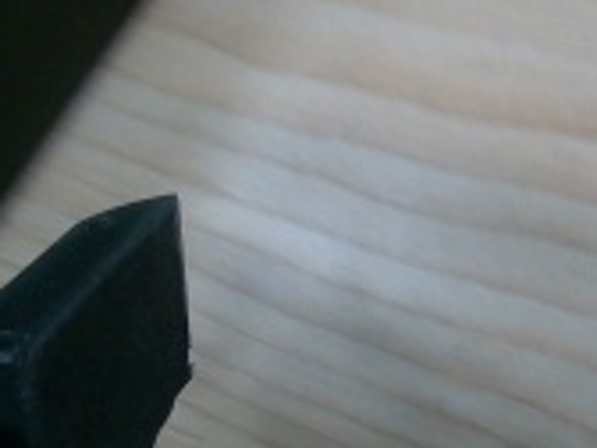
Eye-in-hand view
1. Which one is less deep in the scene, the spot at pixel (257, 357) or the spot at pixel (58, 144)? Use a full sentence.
Checking the spot at pixel (257, 357) against the spot at pixel (58, 144), the one with less depth is the spot at pixel (257, 357).
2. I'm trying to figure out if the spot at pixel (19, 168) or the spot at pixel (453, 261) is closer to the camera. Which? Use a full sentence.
Comparing the spot at pixel (19, 168) with the spot at pixel (453, 261), the nearer to the camera is the spot at pixel (453, 261).
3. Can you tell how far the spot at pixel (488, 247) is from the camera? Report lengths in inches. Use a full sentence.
Relative to the camera, the spot at pixel (488, 247) sits at a depth of 4.8in.
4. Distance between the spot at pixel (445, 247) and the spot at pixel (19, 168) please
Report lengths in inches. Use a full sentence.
The real-world distance between the spot at pixel (445, 247) and the spot at pixel (19, 168) is approximately 3.0in.
